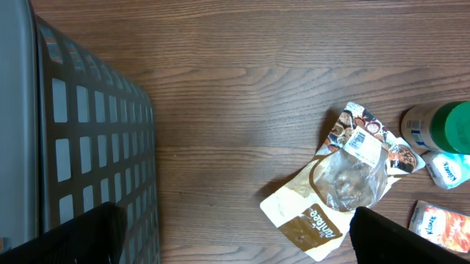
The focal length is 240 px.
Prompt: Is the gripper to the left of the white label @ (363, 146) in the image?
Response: yep

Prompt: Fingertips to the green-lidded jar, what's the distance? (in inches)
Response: 12.7

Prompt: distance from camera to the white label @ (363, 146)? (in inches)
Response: 12.6

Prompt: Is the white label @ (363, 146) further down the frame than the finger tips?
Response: nope

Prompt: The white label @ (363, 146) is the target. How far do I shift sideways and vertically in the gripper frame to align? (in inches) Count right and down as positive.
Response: 6.8, 3.4

